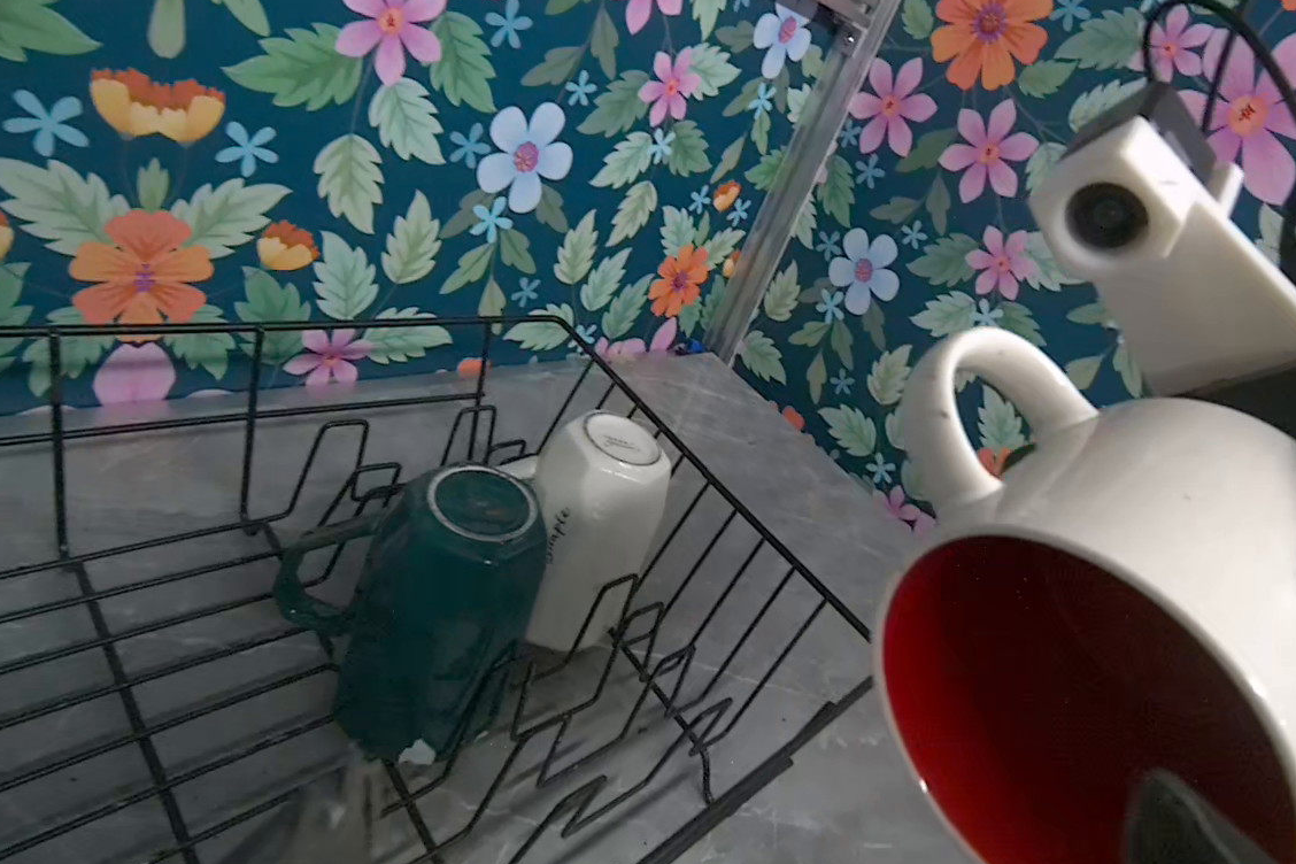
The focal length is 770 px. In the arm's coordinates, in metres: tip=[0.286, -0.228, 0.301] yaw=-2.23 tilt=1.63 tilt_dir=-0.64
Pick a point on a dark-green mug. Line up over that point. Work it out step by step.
Dark-green mug: at (446, 603)
Going straight down, the gripper lands: below the picture
Offset right in the picture: about -0.063 m
Offset up in the picture: about 0.197 m
Picture right, in the arm's axes = (cos(yaw), sin(yaw)) = (cos(-2.23), sin(-2.23)) = (-0.612, -0.790)
Picture up, in the arm's axes = (-sin(yaw), cos(yaw)) = (0.790, -0.612)
Move = offset right * picture right + offset up * picture up = -0.063 * (-0.612, -0.790) + 0.197 * (0.790, -0.612) = (0.194, -0.071) m
Target = tip + move = (0.286, -0.228) + (0.194, -0.071) = (0.480, -0.299) m
Distance to move = sqrt(0.194^2 + (-0.071)^2) = 0.207 m
Lined up before the move (within 0.02 m)? 0.207 >= 0.02, so no
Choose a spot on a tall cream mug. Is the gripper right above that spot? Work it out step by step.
Tall cream mug: at (601, 529)
Going straight down, the gripper lands: below the picture
Offset right in the picture: about -0.009 m
Offset up in the picture: about 0.285 m
Picture right, in the arm's axes = (cos(yaw), sin(yaw)) = (cos(-2.23), sin(-2.23)) = (-0.612, -0.790)
Picture up, in the arm's axes = (-sin(yaw), cos(yaw)) = (0.790, -0.612)
Move = offset right * picture right + offset up * picture up = -0.009 * (-0.612, -0.790) + 0.285 * (0.790, -0.612) = (0.231, -0.167) m
Target = tip + move = (0.286, -0.228) + (0.231, -0.167) = (0.517, -0.395) m
Distance to move = sqrt(0.231^2 + (-0.167)^2) = 0.285 m
Lined up (within 0.02 m)? 0.285 >= 0.02, so no
